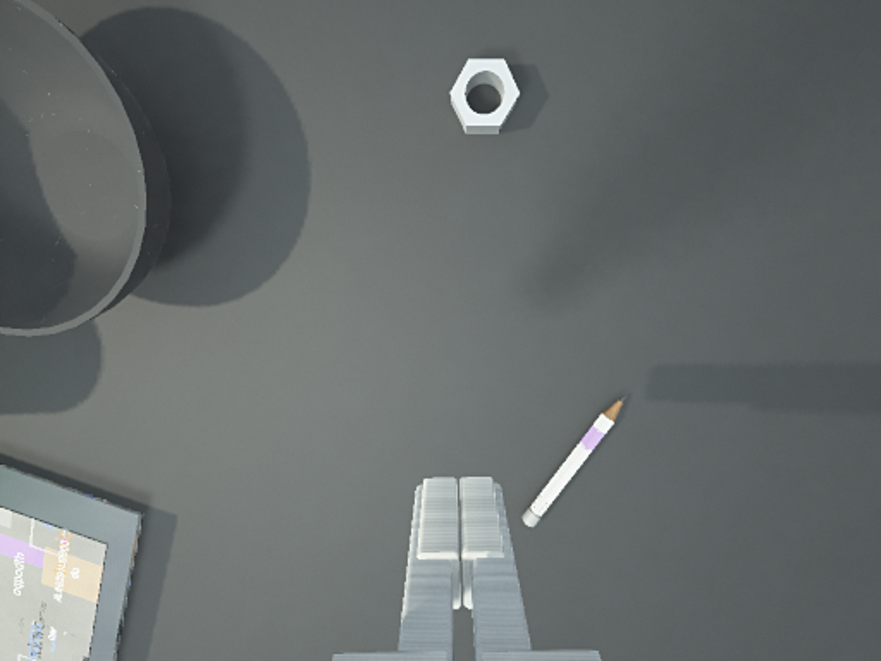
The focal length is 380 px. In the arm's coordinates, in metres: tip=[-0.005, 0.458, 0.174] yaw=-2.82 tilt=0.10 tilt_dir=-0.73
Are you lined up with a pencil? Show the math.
Pencil: at (572, 463)
Going straight down, the gripper lands at: (463, 390)
Error right in the image ≈ 0.058 m
Error up in the image ≈ -0.040 m
Image right, in the arm's axes = (cos(yaw), sin(yaw)) = (cos(-2.82), sin(-2.82)) = (-0.949, -0.316)
Image up, in the arm's axes = (-sin(yaw), cos(yaw)) = (0.316, -0.949)
Move = error right × image right + error up × image up = 0.058 × (-0.949, -0.316) + (-0.040) × (0.316, -0.949) = (-0.068, 0.020) m
Goal = tip + move = (-0.005, 0.458) + (-0.068, 0.020) = (-0.073, 0.478) m
Distance to move = √((-0.068)² + 0.020²) = 0.071 m
Lined up (within 0.02 m)? 0.071 ≥ 0.02, so no
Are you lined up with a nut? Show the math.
Nut: at (484, 76)
Going straight down, the gripper lands at: (463, 390)
Error right in the image ≈ 0.015 m
Error up in the image ≈ 0.149 m
Image right, in the arm's axes = (cos(yaw), sin(yaw)) = (cos(-2.82), sin(-2.82)) = (-0.949, -0.316)
Image up, in the arm's axes = (-sin(yaw), cos(yaw)) = (0.316, -0.949)
Move = error right × image right + error up × image up = 0.015 × (-0.949, -0.316) + 0.149 × (0.316, -0.949) = (0.033, -0.146) m
Goal = tip + move = (-0.005, 0.458) + (0.033, -0.146) = (0.028, 0.312) m
Distance to move = √(0.033² + (-0.146)²) = 0.150 m
Lined up (within 0.02 m)? 0.150 ≥ 0.02, so no
